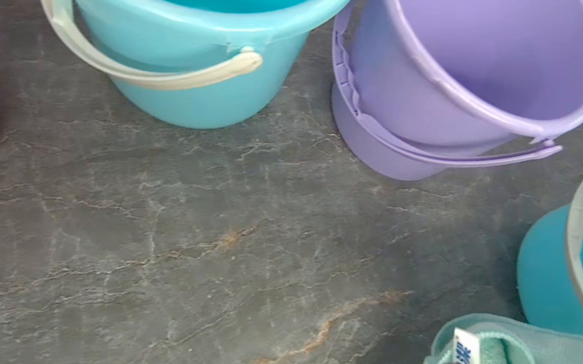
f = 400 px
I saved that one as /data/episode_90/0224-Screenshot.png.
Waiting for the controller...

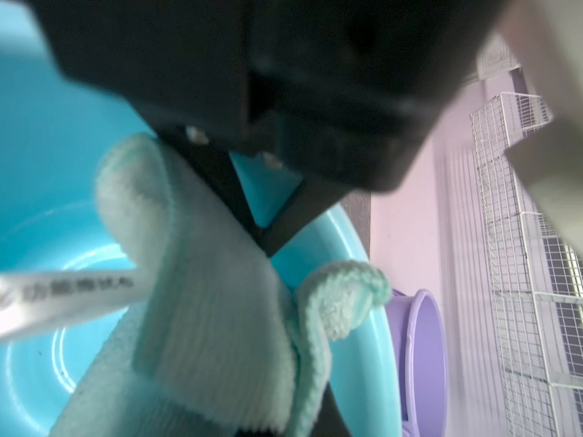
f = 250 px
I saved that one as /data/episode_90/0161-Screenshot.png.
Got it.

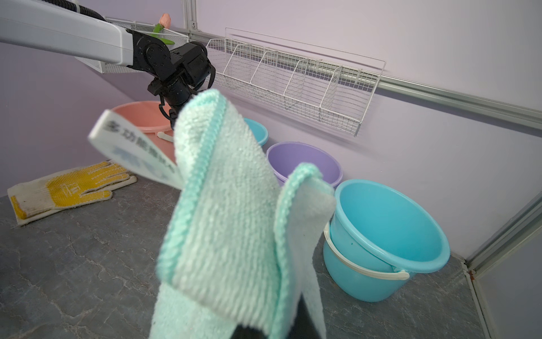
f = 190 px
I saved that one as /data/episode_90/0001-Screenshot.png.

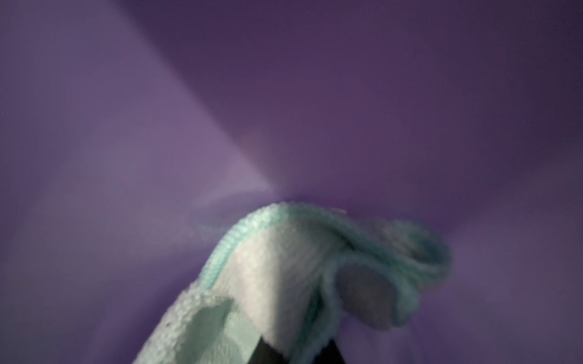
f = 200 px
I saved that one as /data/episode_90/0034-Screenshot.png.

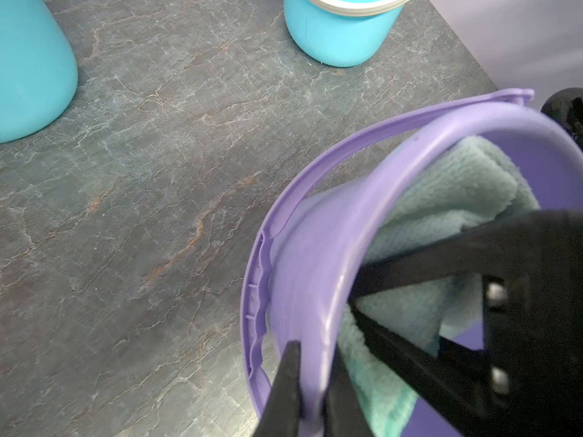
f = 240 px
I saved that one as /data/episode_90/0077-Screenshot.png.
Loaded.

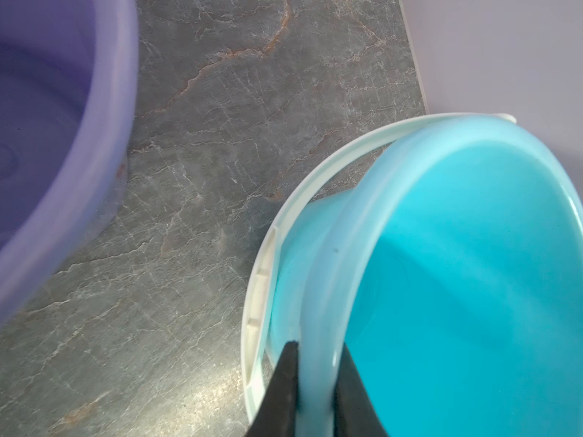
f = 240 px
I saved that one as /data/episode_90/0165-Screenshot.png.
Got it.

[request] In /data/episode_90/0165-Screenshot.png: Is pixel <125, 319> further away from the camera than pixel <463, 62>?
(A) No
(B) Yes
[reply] (A) No
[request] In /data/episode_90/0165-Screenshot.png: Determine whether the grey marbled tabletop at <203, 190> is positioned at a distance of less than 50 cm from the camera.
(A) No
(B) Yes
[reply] (B) Yes
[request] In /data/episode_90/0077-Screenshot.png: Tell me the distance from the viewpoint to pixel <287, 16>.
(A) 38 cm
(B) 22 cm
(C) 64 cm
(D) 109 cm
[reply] (A) 38 cm
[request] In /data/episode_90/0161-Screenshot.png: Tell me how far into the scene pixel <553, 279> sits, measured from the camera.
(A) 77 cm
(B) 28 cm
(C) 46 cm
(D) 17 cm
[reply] (C) 46 cm
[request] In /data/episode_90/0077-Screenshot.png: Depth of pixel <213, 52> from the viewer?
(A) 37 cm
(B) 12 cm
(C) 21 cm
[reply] (A) 37 cm
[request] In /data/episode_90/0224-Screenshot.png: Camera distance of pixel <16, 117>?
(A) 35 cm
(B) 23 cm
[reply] (A) 35 cm
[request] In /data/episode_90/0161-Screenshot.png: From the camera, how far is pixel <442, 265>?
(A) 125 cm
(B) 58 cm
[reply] (B) 58 cm
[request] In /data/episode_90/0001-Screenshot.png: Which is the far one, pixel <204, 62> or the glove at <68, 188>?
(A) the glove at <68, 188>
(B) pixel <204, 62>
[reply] (A) the glove at <68, 188>
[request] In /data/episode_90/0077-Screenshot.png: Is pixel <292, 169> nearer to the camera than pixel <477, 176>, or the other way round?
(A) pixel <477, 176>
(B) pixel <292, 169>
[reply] (A) pixel <477, 176>
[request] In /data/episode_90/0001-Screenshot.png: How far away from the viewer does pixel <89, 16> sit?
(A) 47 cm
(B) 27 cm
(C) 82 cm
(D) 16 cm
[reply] (B) 27 cm
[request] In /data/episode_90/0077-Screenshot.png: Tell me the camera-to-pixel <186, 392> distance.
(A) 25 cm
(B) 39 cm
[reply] (A) 25 cm
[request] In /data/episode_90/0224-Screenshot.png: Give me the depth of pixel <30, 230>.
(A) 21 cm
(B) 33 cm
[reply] (B) 33 cm
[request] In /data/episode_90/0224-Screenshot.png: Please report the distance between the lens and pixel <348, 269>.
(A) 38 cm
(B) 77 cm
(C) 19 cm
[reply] (A) 38 cm
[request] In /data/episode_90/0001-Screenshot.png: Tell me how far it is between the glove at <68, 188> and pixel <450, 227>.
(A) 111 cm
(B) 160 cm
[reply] (A) 111 cm
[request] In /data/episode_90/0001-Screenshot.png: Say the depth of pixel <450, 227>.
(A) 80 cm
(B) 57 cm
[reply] (B) 57 cm
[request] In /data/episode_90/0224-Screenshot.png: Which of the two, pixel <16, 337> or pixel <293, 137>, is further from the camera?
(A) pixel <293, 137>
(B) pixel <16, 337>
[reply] (A) pixel <293, 137>
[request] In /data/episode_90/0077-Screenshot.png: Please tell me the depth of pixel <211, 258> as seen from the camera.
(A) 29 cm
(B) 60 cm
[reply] (A) 29 cm
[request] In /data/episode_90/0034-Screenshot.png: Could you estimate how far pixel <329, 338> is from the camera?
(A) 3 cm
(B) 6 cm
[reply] (B) 6 cm
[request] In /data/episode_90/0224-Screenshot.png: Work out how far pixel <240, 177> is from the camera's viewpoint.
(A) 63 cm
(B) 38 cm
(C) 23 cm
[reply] (B) 38 cm
